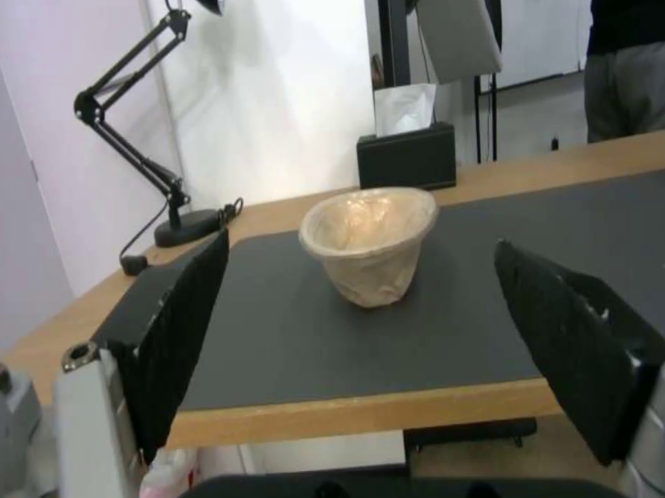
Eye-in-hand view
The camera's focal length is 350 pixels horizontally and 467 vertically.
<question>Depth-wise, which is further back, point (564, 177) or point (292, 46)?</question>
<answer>point (292, 46)</answer>
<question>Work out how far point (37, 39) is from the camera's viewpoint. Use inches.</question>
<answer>33.7</answer>
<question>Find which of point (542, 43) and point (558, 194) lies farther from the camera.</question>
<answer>point (542, 43)</answer>
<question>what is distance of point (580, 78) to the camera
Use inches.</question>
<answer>104.3</answer>
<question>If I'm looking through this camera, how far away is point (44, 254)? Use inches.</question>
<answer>36.8</answer>
